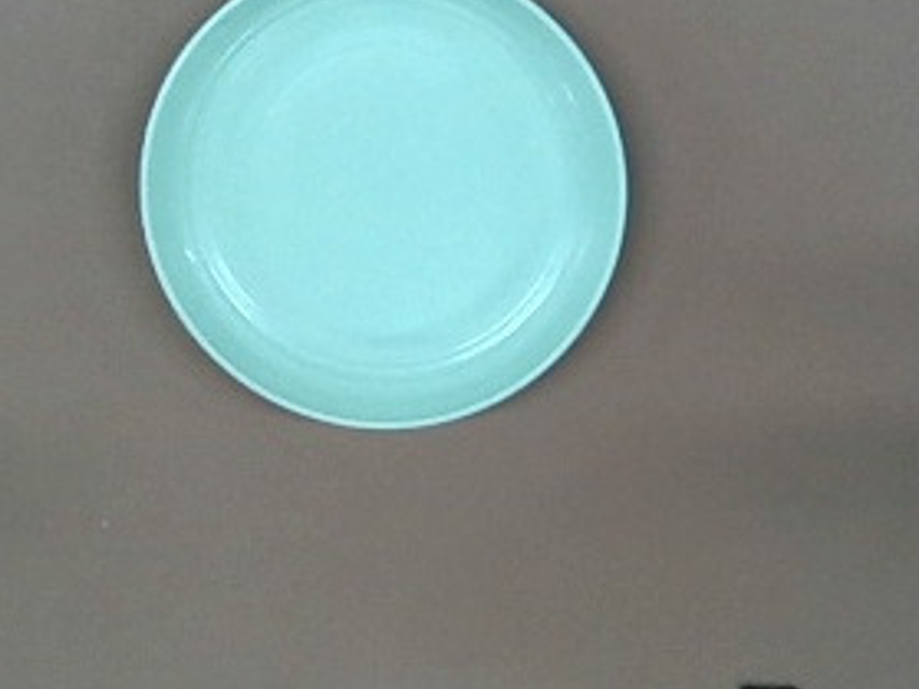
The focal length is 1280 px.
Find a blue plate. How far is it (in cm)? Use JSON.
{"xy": [387, 146], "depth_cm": 53.5}
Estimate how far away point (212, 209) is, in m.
0.537
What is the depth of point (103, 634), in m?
0.591
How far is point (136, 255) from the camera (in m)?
0.553
